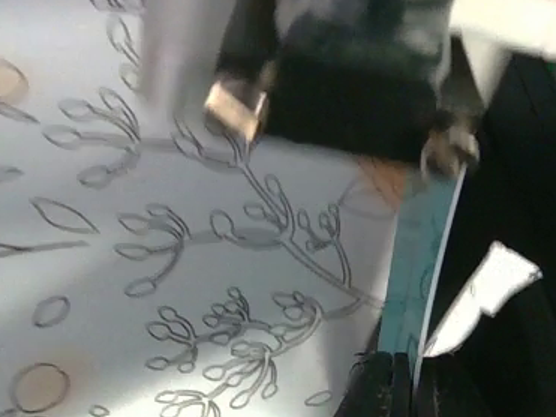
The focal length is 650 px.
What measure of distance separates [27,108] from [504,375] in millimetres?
92

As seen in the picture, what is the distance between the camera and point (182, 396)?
141mm

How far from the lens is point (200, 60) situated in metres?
0.065

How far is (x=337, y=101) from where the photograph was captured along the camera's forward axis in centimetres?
6.0

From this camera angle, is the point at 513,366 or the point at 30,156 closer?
the point at 513,366

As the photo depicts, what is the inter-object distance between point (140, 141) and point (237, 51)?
75 mm

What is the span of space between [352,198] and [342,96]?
9.3 centimetres

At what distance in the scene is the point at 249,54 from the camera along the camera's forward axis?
2.33 inches

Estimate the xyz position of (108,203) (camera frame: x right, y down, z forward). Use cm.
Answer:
(-3.1, -0.1, 13.0)

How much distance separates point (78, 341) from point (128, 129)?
0.040m

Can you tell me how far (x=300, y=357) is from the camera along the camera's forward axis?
0.496ft

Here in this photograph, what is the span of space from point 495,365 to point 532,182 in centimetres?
2.7

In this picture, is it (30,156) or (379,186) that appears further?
(379,186)

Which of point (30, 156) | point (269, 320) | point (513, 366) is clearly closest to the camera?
point (513, 366)

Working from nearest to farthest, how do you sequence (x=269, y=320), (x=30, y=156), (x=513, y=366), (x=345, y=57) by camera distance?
(x=345, y=57) → (x=513, y=366) → (x=30, y=156) → (x=269, y=320)

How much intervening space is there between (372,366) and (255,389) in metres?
0.067

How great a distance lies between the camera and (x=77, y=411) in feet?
0.437

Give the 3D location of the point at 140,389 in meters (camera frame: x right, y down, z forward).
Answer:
(-0.026, 0.035, 0.137)

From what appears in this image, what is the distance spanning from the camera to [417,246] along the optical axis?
3.32 inches

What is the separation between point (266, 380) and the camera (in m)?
0.149

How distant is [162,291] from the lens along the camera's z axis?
0.448 ft

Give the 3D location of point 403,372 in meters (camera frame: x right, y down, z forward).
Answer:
(0.017, 0.022, 0.086)

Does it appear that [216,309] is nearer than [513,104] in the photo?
No
